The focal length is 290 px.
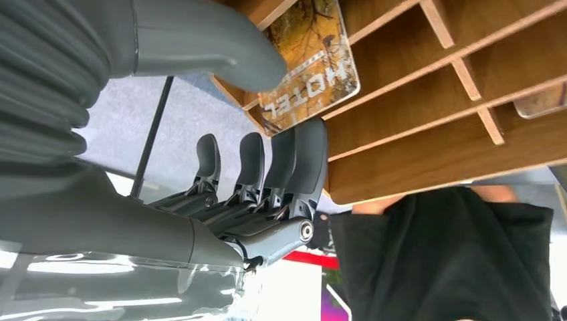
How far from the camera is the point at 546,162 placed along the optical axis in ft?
0.323

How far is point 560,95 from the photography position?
0.098 m

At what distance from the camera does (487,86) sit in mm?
98

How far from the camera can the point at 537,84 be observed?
8.8 centimetres

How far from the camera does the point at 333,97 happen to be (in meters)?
0.101
